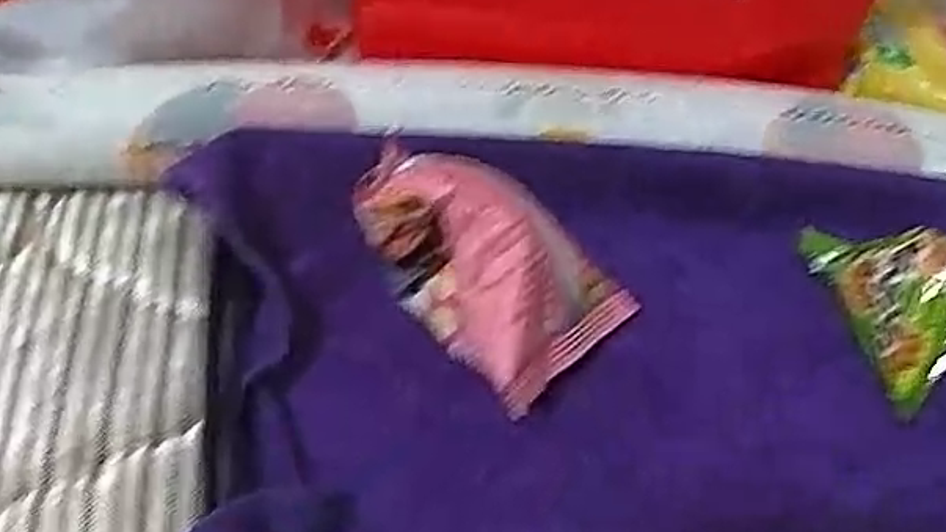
<question>To avoid crossing, the arm entering from the image's left edge should take which object, the green pouch @ [904, 289] or the pink pouch @ [488, 264]?</question>
<answer>the pink pouch</answer>
<question>If the frame were rotated by two half-turns, where would the green pouch @ [904, 289] sit relative to the pink pouch @ [488, 264], right or left?</question>
<answer>right</answer>
